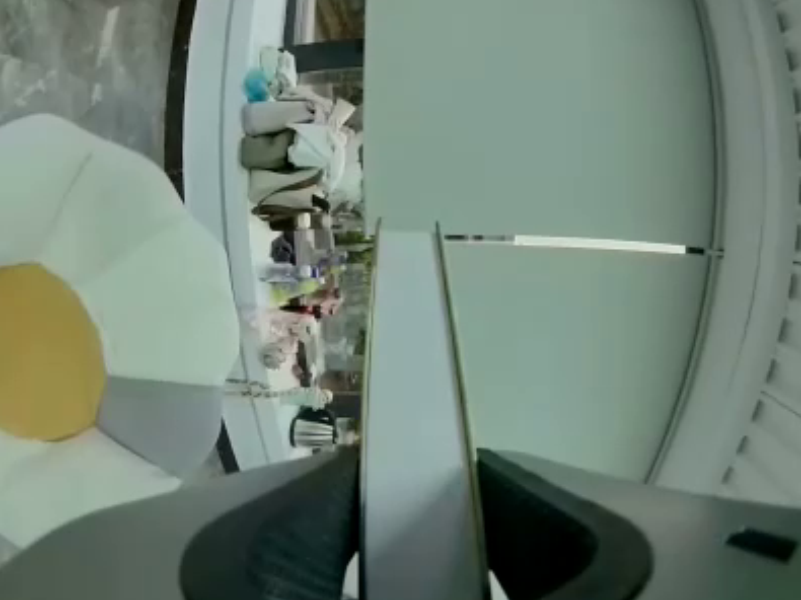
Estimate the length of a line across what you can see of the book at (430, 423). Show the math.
True size ≈ 3.6 cm
Endpoints: (361, 430), (468, 420)
Apparent size = √((468 − 361)² + (430 − 420)²) = 107 px
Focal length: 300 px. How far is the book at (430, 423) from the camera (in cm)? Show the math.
Distance = focal length × true size ÷ apparent size = 300 × 3.6 ÷ 107 = 10.1 cm
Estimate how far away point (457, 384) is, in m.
0.107
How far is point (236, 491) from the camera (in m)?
0.061
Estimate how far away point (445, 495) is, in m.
0.084
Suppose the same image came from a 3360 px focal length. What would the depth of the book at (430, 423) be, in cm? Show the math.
Distance = focal length × true size ÷ apparent size = 3360 × 3.6 ÷ 107 = 113.0 cm
